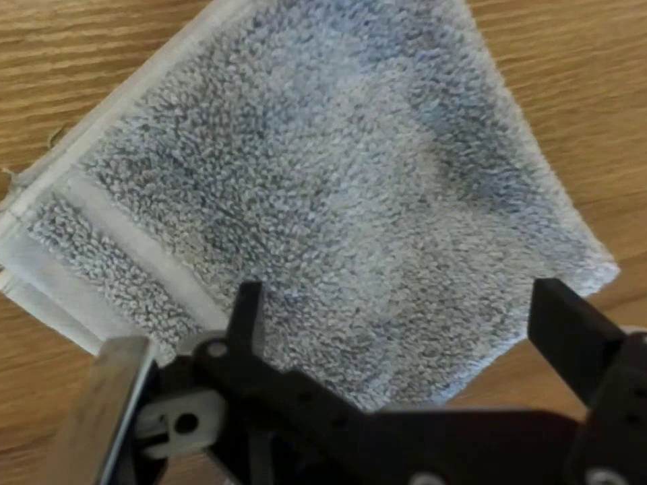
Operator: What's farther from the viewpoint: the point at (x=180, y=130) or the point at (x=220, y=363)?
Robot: The point at (x=180, y=130)
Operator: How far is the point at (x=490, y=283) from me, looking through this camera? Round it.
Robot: 19 centimeters
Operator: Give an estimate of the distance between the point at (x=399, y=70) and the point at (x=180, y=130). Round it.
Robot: 8 centimeters
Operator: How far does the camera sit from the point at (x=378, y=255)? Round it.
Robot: 19 centimeters
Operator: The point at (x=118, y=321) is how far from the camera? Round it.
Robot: 18 centimeters
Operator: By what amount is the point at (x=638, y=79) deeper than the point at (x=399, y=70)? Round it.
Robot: 3 centimeters
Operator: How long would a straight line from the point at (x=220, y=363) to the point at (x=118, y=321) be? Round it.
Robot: 9 centimeters
